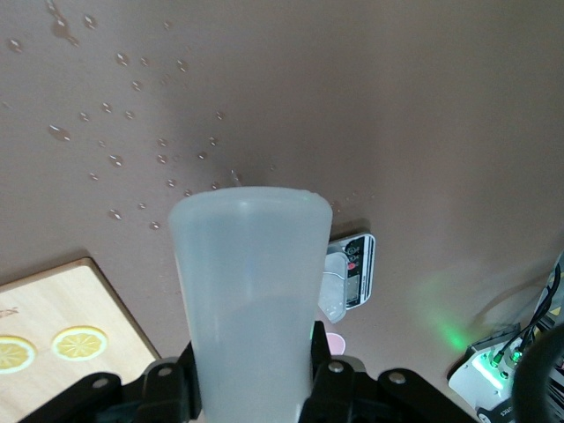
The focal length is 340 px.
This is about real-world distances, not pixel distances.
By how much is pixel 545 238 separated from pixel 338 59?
619mm

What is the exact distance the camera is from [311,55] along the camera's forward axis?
346mm

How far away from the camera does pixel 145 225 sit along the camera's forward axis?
0.382 meters

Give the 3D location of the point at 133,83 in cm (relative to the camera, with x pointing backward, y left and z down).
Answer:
(-30.6, 13.6, -11.7)

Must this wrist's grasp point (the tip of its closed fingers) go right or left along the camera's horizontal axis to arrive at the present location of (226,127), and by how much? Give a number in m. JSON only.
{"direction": "left", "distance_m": 0.049}

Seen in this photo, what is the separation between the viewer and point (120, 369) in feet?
1.506

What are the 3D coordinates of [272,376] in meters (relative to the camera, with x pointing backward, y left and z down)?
(-0.123, 0.004, 0.060)

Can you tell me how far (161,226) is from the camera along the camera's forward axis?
39.0 cm

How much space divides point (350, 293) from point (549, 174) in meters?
0.406

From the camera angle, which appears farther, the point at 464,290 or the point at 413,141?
the point at 464,290

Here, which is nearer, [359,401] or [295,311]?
[359,401]

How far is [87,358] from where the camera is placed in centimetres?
42.8

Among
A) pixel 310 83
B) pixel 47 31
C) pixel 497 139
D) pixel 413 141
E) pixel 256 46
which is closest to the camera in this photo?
pixel 47 31

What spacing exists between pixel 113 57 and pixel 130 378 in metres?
0.416

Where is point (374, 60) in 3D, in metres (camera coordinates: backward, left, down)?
(-0.372, -0.100, -0.167)

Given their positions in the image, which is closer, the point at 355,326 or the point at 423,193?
the point at 423,193

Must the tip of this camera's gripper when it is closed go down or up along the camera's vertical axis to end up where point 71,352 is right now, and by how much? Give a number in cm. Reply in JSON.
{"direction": "down", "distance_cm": 11.1}

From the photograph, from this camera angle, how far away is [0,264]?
351mm

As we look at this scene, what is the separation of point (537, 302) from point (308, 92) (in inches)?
33.29

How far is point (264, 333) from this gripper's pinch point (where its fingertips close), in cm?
4.4

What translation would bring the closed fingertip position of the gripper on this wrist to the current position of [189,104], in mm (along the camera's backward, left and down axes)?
(-168, 82, -166)

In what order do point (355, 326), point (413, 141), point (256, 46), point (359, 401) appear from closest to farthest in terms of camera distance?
point (359, 401) → point (256, 46) → point (413, 141) → point (355, 326)

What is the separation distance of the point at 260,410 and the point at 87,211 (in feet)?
1.019

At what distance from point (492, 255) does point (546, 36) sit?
38.7 centimetres

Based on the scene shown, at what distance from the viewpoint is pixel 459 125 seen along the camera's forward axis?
45.9cm

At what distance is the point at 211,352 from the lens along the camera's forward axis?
0.125m

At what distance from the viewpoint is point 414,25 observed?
0.365m
